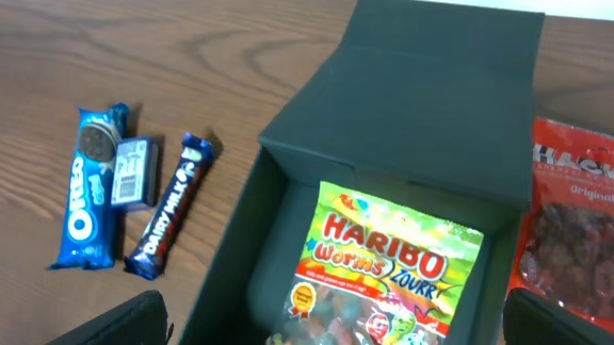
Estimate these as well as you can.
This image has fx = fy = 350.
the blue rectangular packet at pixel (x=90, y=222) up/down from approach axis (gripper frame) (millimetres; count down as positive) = 97
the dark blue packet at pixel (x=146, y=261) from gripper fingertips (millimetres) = 287
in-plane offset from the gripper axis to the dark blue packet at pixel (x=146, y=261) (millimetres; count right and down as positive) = -173, 124
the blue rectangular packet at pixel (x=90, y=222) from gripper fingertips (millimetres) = 338
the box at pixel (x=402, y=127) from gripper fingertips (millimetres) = 214
